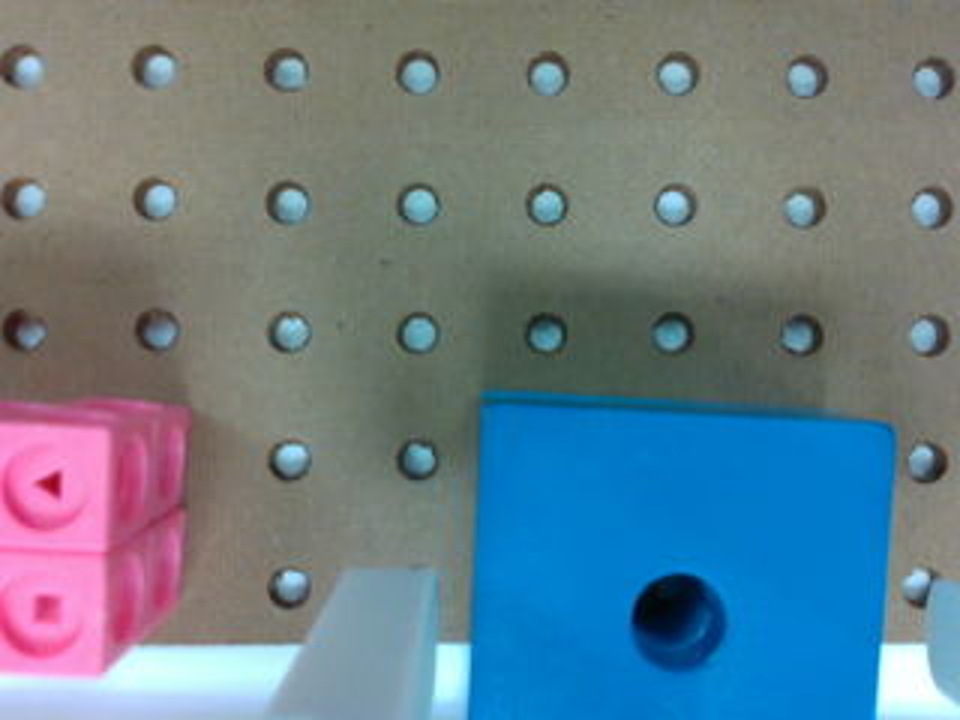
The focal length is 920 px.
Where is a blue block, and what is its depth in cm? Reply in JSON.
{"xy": [682, 559], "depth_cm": 14.9}
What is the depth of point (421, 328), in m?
0.180
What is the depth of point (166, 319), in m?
0.178
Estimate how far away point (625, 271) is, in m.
0.178
